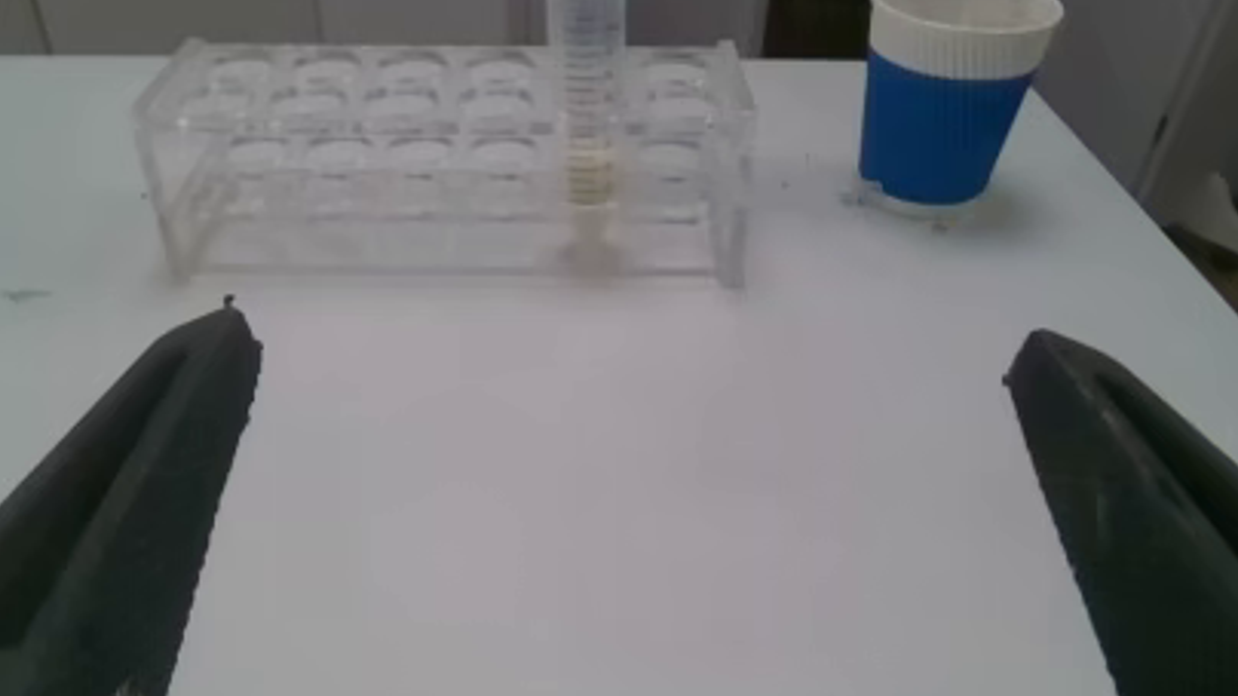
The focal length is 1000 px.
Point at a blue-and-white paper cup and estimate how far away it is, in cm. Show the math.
Location: (957, 50)
Edges: (868, 87), (1020, 98)
Size in the image = √((1020 − 868)² + (98 − 87)²) = 152 px
Actual size ≈ 6.2 cm
Distance from the camera = focal length × actual size ÷ size in the image = 1000 × 6.2 ÷ 152 = 40.8 cm
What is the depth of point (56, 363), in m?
0.377
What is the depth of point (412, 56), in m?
0.428
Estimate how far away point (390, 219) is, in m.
0.412
